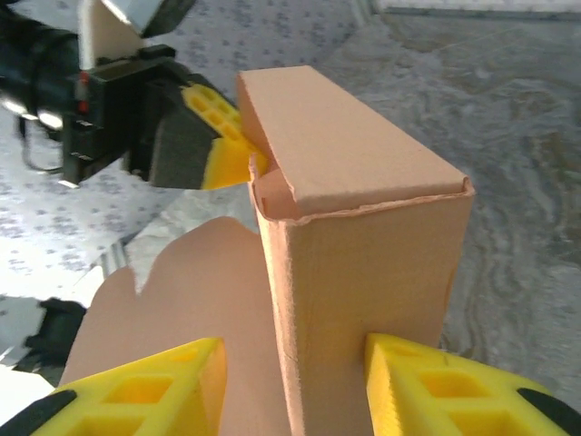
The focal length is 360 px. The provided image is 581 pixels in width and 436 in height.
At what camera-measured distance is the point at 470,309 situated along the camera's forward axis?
1.056 feet

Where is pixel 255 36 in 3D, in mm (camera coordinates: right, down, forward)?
(-71, -355, 689)

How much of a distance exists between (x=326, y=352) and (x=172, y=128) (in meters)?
0.150

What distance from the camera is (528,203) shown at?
1.145 feet

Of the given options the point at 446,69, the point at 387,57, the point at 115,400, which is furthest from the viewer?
the point at 387,57

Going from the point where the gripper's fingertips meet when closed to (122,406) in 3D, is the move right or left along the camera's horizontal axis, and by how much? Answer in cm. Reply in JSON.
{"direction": "left", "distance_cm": 3.0}

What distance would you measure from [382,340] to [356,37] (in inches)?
29.76

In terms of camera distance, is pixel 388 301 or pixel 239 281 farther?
pixel 239 281

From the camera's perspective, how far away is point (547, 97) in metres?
0.408

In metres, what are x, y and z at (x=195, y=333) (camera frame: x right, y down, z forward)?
(-0.059, 0.071, 0.217)

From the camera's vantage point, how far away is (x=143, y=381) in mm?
72

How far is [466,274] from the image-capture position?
1.121 ft

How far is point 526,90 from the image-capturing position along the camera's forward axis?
0.429 metres

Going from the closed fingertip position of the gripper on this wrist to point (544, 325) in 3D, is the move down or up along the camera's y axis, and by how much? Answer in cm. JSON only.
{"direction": "down", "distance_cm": 5.2}

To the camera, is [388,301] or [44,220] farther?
[44,220]

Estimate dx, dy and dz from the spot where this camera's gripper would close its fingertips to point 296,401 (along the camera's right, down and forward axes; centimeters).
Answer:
(0.0, 1.6, 0.6)

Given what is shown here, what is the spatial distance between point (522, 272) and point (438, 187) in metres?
0.303

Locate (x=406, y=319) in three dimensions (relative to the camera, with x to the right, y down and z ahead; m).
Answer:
(0.030, 0.026, 0.092)

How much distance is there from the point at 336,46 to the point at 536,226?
608mm

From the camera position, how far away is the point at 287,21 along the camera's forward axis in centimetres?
70.5

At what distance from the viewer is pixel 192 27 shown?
62.7 centimetres

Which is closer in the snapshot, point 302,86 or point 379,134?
point 379,134

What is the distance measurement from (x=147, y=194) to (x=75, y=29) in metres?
0.306

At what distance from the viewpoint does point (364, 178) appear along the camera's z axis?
0.260 ft

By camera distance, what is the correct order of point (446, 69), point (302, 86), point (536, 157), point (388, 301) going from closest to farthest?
point (388, 301) → point (302, 86) → point (536, 157) → point (446, 69)

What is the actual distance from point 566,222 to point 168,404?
0.380 meters

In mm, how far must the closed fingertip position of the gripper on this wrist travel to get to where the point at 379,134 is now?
65
